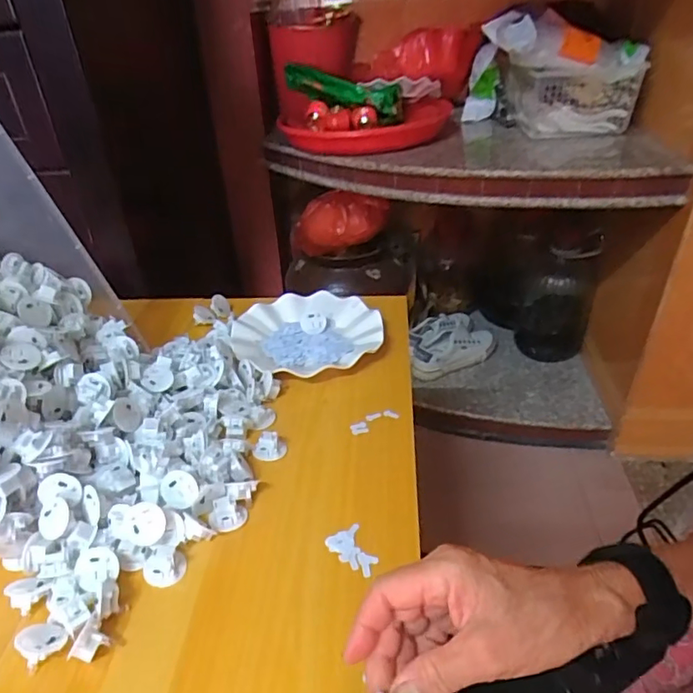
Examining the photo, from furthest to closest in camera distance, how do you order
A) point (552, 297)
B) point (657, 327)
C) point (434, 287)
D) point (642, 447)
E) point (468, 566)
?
point (434, 287)
point (552, 297)
point (642, 447)
point (657, 327)
point (468, 566)

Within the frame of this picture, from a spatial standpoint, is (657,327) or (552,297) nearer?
(657,327)

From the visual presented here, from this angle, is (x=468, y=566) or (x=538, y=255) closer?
(x=468, y=566)

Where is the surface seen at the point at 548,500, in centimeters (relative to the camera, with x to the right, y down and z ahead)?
(42.4, 32.6, 116.0)

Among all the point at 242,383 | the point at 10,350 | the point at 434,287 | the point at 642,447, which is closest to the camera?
the point at 10,350

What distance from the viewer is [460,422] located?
1.245 m

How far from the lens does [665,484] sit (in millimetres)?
1142

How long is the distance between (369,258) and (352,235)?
0.263 ft

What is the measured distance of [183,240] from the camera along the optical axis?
60.71 inches

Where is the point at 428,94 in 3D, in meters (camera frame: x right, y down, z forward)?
(0.167, -0.517, 1.197)

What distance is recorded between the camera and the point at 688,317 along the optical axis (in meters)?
1.020

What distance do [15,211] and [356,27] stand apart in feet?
3.289

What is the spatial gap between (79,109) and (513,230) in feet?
3.202

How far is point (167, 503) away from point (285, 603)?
0.135m

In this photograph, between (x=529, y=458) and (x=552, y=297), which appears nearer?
(x=529, y=458)

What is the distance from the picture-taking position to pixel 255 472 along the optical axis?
49.8 cm

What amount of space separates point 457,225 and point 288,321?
0.824 metres

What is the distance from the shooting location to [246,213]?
150.5 centimetres

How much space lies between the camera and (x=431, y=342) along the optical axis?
53.97 inches

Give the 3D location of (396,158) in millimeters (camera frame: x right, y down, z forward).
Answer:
(88, -340, 1041)

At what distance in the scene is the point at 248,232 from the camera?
5.227 feet

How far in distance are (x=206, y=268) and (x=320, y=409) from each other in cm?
120.7

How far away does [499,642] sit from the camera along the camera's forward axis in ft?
0.888
